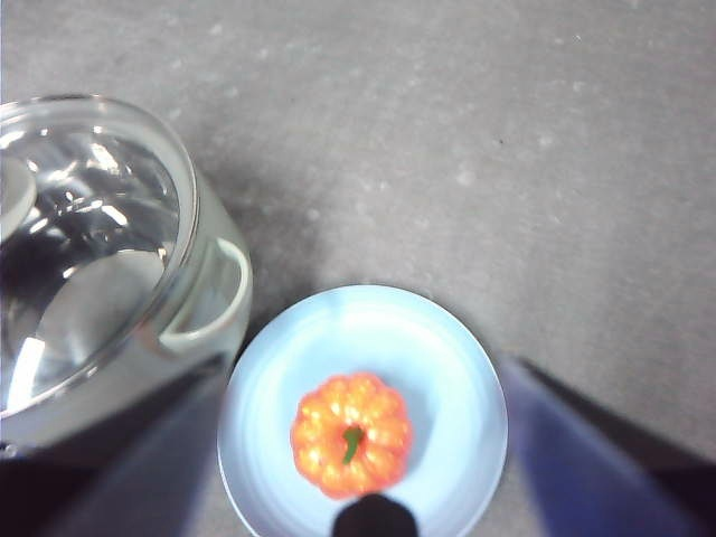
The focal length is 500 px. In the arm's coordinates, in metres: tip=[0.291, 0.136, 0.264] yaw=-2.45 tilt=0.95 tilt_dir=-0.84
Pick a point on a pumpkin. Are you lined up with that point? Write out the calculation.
Pumpkin: pixel (349, 434)
Going straight down, the gripper lands at: (384, 507)
Error right in the image ≈ -0.020 m
Error up in the image ≈ 0.032 m
Image right, in the arm's axes = (cos(yaw), sin(yaw)) = (cos(-2.45), sin(-2.45)) = (-0.770, -0.638)
Image up, in the arm's axes = (-sin(yaw), cos(yaw)) = (0.638, -0.770)
Move = error right * image right + error up * image up = -0.020 * (-0.770, -0.638) + 0.032 * (0.638, -0.770) = (0.036, -0.012) m
New position = tip + move = (0.291, 0.136) + (0.036, -0.012) = (0.327, 0.124) m
Distance to move = sqrt(0.036^2 + (-0.012)^2) = 0.038 m
Lined up (within 0.02 m)? 0.038 >= 0.02, so no
